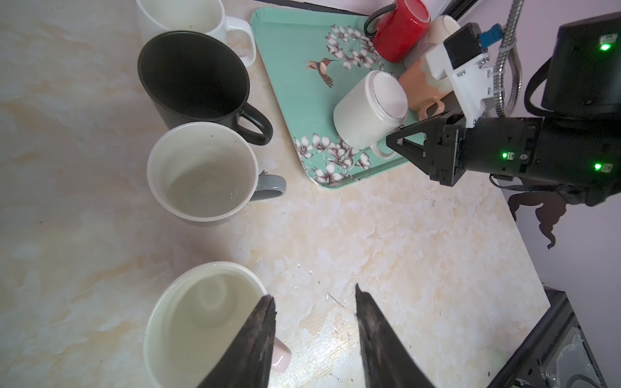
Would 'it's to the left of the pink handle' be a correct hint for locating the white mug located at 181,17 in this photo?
yes

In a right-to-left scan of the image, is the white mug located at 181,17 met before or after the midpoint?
after

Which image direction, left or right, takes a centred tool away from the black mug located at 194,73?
right

